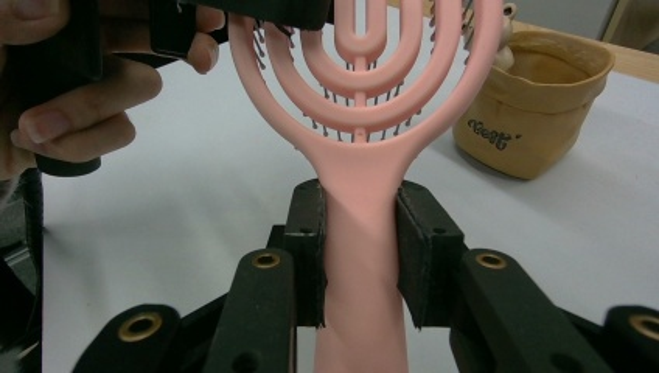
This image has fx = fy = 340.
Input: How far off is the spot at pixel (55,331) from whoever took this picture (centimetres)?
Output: The camera is 21.3 cm from the spot at pixel (55,331).
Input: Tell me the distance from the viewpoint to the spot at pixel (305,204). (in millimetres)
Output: It's roughly 78 mm from the lens.
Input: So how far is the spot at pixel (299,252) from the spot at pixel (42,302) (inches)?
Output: 10.3 in or so.
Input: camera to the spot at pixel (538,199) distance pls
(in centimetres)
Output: 22.9 cm.
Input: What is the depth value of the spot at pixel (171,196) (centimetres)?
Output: 28.8 cm.
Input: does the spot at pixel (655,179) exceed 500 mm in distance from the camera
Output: No
